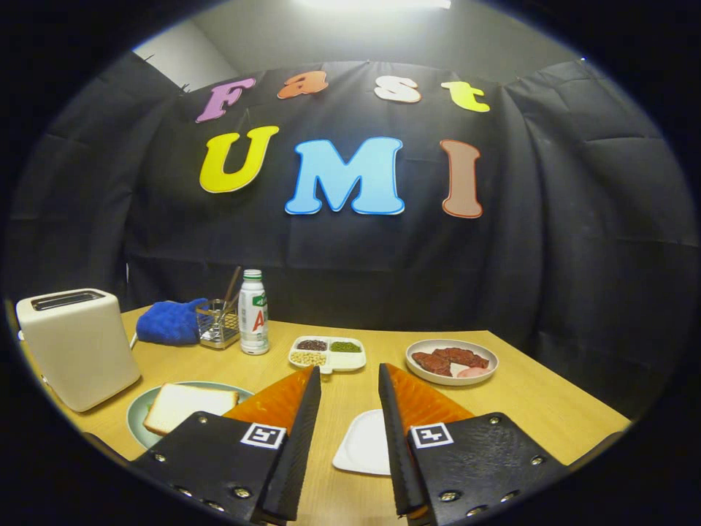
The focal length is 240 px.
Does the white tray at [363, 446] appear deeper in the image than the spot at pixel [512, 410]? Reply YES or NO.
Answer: NO
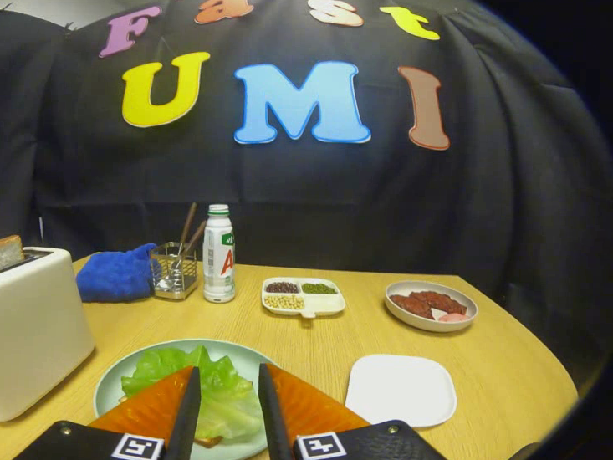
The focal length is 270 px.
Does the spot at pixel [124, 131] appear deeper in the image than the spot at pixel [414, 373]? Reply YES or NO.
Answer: YES
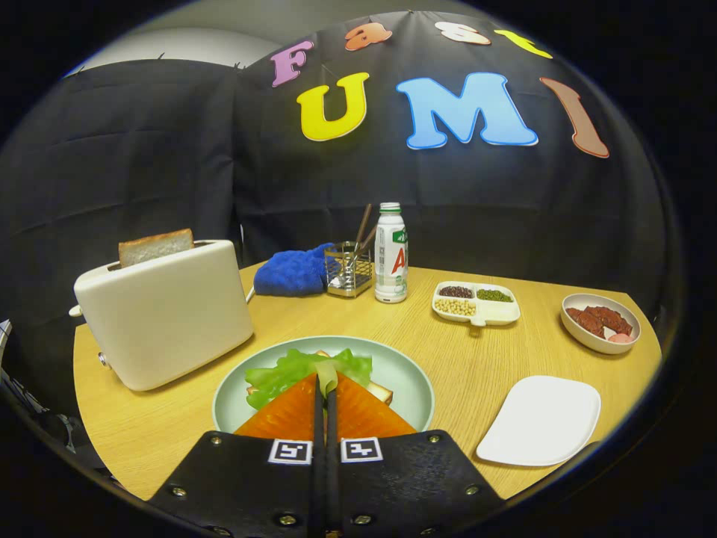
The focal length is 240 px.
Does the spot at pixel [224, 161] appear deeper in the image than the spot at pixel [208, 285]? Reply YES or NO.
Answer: YES
